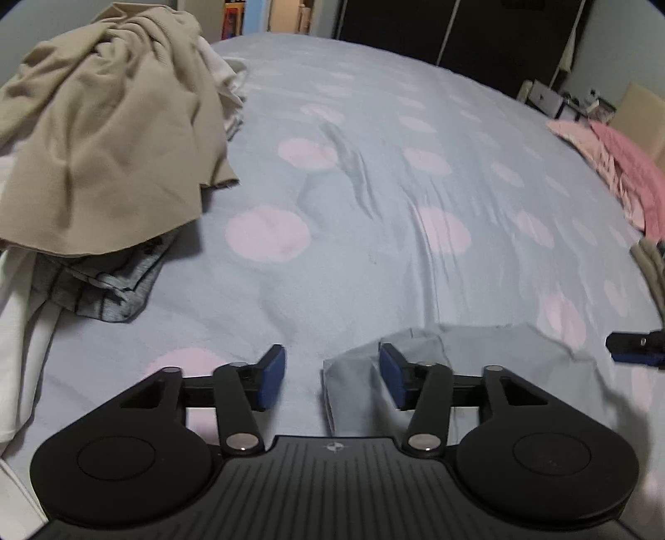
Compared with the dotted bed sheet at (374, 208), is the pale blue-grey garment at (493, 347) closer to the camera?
Yes
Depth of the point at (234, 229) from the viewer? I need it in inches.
The depth is 9.9 in.
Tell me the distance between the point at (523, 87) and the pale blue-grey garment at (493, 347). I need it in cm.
roughly 218.9 cm
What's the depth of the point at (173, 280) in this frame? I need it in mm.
It's 210 mm away.
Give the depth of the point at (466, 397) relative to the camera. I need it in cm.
Close to 9.6 cm.
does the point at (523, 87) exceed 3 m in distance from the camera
No
